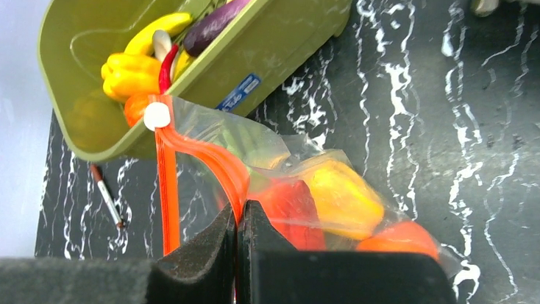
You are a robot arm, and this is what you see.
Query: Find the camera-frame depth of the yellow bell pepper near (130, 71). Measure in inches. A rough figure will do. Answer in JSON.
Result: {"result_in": 17}
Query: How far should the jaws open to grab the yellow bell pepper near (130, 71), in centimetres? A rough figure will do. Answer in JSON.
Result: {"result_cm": 8}
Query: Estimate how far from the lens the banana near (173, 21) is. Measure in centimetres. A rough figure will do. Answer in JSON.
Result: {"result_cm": 48}
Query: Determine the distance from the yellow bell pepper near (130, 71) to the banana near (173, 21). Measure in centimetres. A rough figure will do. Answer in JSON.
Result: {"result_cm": 11}
